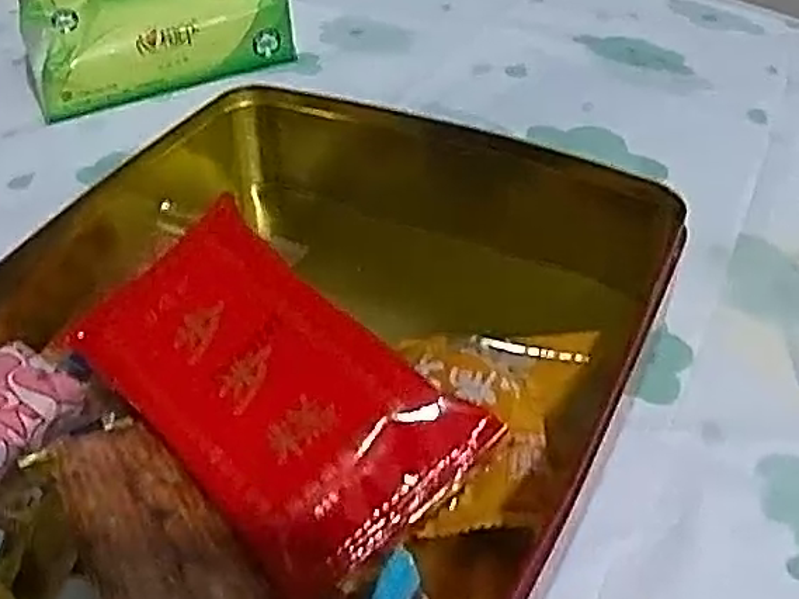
- What would you say the width of the red cake packet at (304, 429) is?
a) 135 millimeters
b) 51 millimeters
c) 83 millimeters
d) 31 millimeters
- b
- Looking at this photo, what's the depth of the red cake packet at (304, 429)?
a) 190 millimeters
b) 104 millimeters
c) 57 millimeters
d) 348 millimeters
- a
